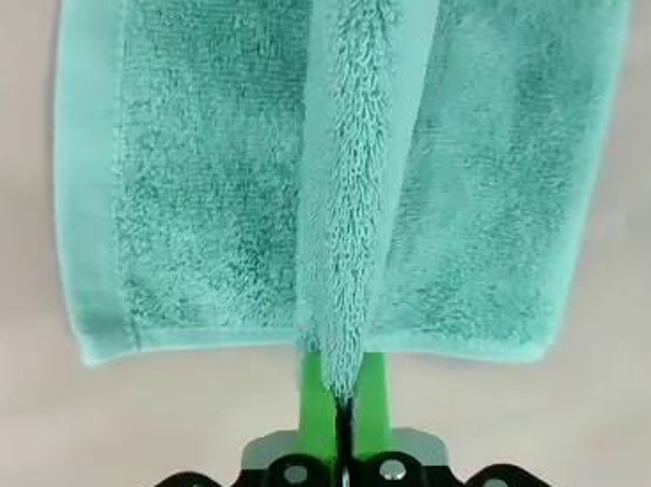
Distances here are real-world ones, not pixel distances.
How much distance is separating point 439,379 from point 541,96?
0.110m

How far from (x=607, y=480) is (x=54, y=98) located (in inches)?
12.47

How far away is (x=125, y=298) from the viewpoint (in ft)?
0.601

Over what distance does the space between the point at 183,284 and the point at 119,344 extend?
0.092 feet

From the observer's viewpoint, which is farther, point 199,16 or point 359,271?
point 199,16

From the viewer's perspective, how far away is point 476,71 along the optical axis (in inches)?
7.45

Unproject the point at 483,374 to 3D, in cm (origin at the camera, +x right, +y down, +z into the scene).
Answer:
(6.1, 5.2, 24.3)

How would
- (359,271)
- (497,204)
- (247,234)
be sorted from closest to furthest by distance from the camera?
(359,271)
(247,234)
(497,204)

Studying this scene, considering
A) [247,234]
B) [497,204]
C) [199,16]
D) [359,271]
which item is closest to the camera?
[359,271]

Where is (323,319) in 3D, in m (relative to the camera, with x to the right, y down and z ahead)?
(0.000, 0.017, 0.140)

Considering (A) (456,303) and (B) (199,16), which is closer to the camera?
(B) (199,16)

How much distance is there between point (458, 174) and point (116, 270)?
0.358 ft

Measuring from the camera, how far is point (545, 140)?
20.6 cm

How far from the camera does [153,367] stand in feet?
0.645

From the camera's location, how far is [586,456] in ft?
0.953

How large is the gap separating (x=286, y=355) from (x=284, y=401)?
19 mm

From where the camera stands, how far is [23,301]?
0.175m

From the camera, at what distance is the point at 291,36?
0.169 m

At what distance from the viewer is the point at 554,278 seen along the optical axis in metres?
0.229

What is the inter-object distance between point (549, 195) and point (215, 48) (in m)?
0.123

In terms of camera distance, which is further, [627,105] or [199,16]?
[627,105]

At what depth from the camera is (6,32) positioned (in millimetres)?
146

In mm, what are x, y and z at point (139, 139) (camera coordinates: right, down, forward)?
(-50, -28, 167)
